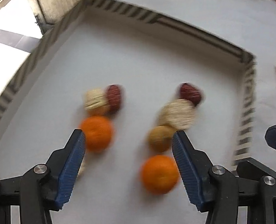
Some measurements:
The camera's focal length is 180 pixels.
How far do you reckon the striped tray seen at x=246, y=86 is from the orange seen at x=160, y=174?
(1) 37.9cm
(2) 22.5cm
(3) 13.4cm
(3)
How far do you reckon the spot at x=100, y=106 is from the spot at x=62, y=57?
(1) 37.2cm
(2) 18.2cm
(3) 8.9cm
(3)
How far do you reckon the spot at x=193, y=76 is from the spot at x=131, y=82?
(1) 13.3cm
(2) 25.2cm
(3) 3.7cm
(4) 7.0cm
(4)
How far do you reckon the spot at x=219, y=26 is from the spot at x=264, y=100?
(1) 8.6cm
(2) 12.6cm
(2)
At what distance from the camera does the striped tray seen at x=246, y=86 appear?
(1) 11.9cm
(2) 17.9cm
(2)
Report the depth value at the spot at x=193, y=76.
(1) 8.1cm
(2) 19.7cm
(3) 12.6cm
(2)
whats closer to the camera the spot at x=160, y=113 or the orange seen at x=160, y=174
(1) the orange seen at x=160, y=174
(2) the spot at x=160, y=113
(1)
